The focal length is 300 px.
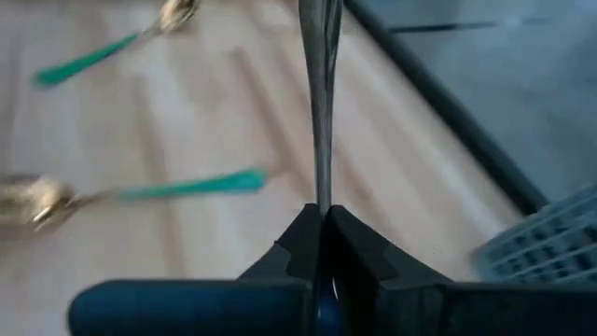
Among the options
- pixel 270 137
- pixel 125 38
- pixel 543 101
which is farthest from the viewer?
pixel 543 101

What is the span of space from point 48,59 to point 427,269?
1.237ft

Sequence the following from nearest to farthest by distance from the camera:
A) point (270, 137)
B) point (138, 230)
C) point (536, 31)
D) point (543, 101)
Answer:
point (138, 230), point (270, 137), point (543, 101), point (536, 31)

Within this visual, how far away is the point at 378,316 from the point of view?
5.9cm

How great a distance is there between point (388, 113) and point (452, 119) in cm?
7.5

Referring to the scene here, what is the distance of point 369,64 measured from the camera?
0.39 m

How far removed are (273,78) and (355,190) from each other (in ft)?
0.52

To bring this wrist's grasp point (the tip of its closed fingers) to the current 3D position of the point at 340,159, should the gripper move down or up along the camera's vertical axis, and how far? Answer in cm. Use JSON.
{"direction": "up", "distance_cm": 2.5}

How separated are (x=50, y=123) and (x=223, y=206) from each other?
0.540ft

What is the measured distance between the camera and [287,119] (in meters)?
0.31

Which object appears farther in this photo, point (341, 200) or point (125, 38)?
point (125, 38)

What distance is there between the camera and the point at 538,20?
97.78 inches

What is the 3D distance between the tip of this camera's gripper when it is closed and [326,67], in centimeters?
6.0

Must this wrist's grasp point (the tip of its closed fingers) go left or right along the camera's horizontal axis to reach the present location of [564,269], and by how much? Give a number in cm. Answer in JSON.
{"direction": "right", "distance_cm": 15.5}

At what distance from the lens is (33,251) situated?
0.20 m

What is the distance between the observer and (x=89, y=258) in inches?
7.89

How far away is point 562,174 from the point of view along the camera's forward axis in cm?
144.4

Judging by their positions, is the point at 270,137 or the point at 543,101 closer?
the point at 270,137

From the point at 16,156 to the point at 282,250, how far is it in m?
0.27

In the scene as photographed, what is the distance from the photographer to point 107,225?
8.47 inches

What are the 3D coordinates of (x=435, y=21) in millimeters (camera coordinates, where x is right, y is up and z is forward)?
(968, 1007, 2114)

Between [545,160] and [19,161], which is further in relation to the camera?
[545,160]

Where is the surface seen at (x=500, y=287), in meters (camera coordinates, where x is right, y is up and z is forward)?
(0.024, -0.015, 0.036)

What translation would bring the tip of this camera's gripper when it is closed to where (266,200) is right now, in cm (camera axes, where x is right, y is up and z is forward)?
(-3.6, -1.0, 14.2)

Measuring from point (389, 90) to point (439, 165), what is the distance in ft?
0.38

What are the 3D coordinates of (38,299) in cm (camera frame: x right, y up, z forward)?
(-15.6, -8.1, 18.3)

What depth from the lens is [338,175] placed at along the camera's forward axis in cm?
28.0
